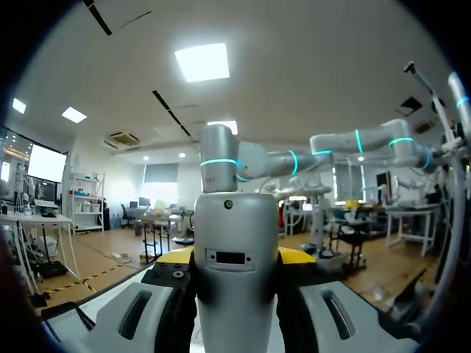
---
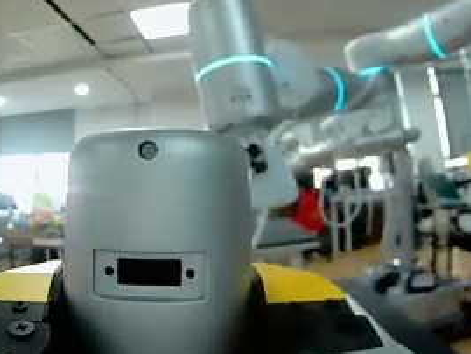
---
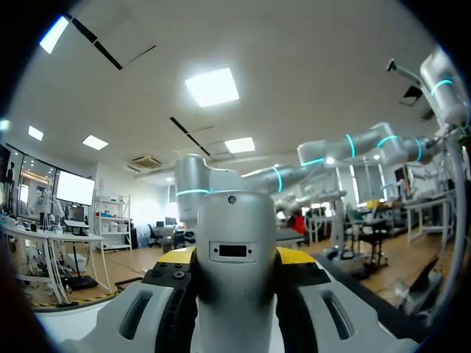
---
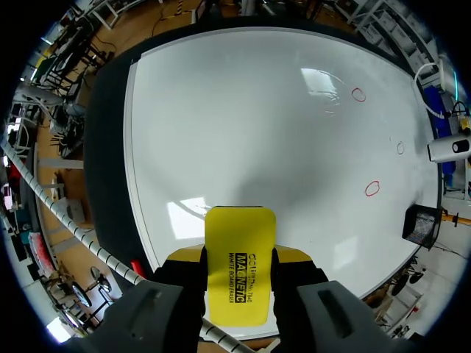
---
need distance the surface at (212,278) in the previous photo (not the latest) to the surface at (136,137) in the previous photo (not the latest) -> approximately 348 centimetres
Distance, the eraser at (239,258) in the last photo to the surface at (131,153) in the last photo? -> approximately 20 centimetres
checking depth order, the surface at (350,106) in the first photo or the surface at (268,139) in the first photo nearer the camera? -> the surface at (350,106) in the first photo
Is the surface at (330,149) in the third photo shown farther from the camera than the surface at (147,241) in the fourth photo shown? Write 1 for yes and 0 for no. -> 1
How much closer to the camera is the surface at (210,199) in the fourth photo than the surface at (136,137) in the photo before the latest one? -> 247 centimetres
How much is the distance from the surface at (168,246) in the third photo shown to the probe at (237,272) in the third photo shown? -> approximately 501 centimetres
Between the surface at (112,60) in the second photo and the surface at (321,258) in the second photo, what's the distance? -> approximately 347 centimetres
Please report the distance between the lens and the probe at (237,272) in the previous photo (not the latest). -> approximately 7 centimetres
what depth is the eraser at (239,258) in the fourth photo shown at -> approximately 9 centimetres
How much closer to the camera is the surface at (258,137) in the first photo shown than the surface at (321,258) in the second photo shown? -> 75 centimetres
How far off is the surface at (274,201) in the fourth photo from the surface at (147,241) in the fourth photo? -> approximately 19 centimetres
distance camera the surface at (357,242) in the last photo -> approximately 18 centimetres
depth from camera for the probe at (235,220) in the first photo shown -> approximately 7 centimetres
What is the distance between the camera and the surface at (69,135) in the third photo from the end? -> approximately 501 centimetres
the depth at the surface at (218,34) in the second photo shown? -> approximately 42 centimetres
